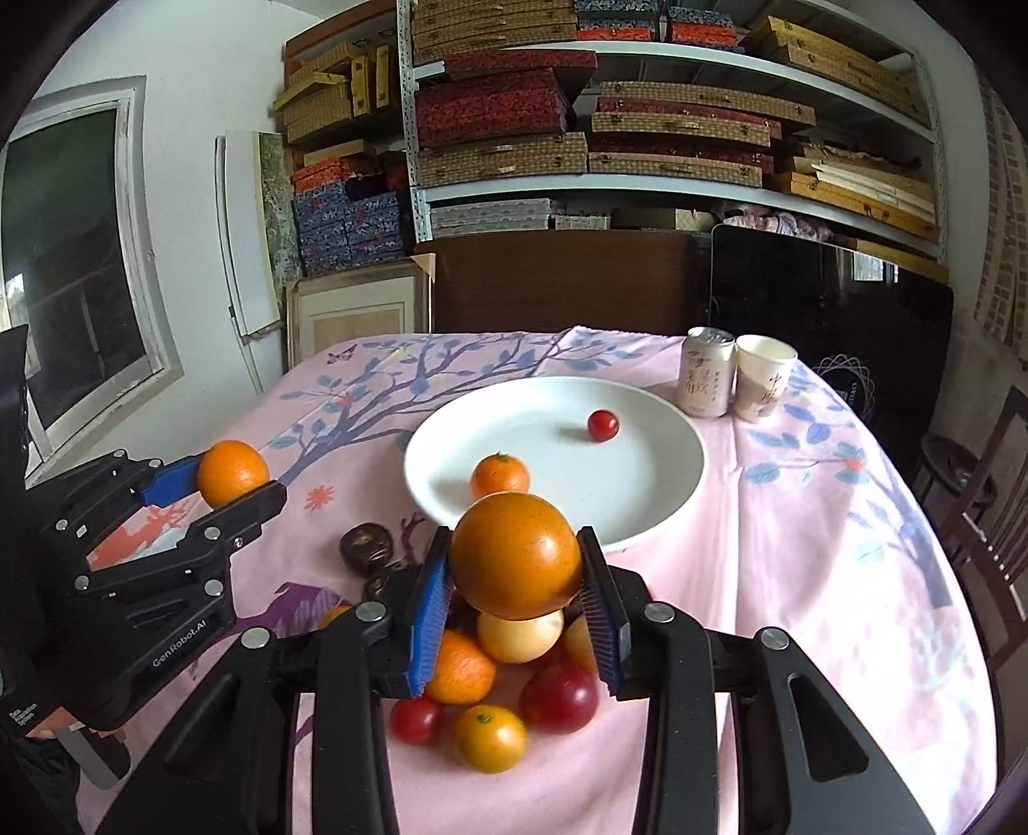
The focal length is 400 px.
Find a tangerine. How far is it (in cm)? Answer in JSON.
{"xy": [515, 557], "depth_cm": 9.6}
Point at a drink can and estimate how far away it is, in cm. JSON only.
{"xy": [705, 375], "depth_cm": 38.2}
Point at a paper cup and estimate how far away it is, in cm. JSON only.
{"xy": [765, 360], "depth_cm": 34.0}
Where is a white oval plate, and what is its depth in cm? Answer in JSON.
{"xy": [622, 485], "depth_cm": 32.1}
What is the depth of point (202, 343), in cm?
103.2
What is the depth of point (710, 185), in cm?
87.9
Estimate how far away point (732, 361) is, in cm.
37.2
